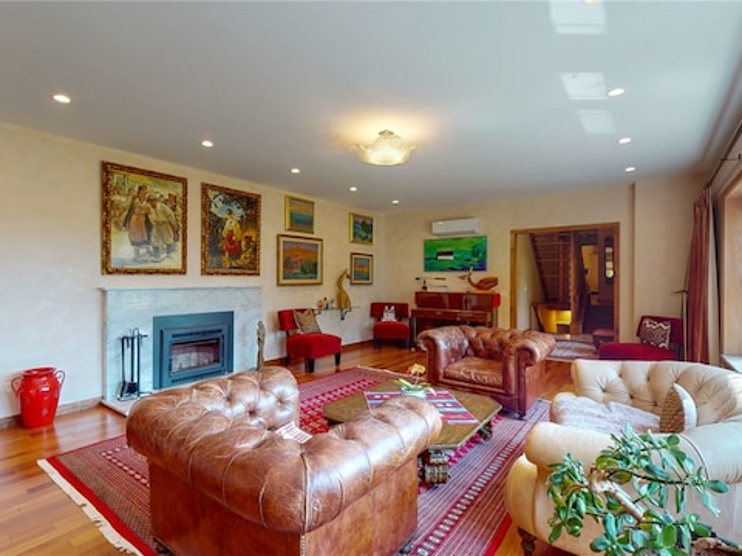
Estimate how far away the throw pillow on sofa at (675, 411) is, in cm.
196.2
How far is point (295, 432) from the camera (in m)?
2.195
